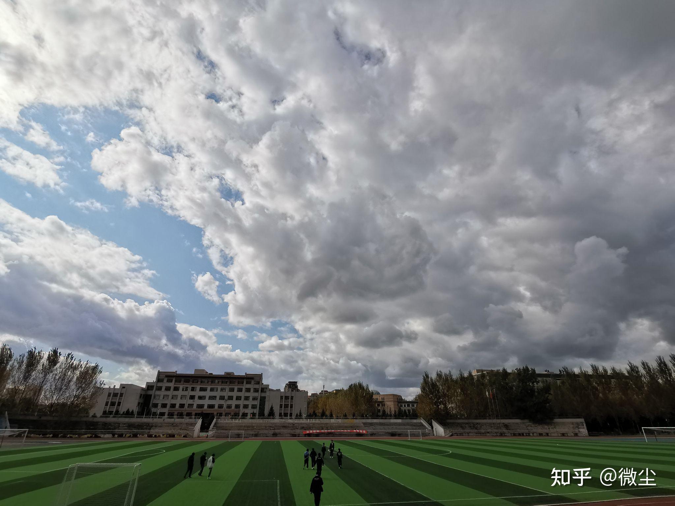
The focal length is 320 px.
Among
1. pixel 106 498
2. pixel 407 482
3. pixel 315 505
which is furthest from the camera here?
pixel 407 482

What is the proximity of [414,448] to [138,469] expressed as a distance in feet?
128

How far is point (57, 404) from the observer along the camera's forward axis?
3081 inches

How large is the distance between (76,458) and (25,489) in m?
16.3

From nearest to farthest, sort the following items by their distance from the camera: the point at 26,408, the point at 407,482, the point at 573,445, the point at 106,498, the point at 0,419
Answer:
the point at 106,498
the point at 407,482
the point at 573,445
the point at 0,419
the point at 26,408

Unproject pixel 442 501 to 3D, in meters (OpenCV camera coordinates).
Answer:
(5.91, 14.07, 18.17)

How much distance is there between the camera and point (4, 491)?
18875mm

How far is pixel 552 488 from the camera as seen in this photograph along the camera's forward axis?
21031 millimetres

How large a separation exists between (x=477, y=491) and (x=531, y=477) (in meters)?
7.28

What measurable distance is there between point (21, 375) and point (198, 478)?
8596cm

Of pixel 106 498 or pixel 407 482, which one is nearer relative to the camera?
pixel 106 498

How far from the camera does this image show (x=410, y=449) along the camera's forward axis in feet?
142

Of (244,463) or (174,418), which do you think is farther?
(174,418)

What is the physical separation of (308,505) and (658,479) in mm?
25907

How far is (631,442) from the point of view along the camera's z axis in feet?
186

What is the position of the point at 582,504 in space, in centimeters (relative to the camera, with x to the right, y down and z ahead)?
(1336, 1375, 1755)

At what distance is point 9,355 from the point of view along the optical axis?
7419 cm

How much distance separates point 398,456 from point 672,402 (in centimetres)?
8549

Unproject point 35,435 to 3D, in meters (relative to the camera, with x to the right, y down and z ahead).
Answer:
(-58.02, 34.98, 61.75)

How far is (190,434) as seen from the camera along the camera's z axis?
6481cm

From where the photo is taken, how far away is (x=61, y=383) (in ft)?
262

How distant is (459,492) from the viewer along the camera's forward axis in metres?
20.1

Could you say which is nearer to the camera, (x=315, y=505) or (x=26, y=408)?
(x=315, y=505)
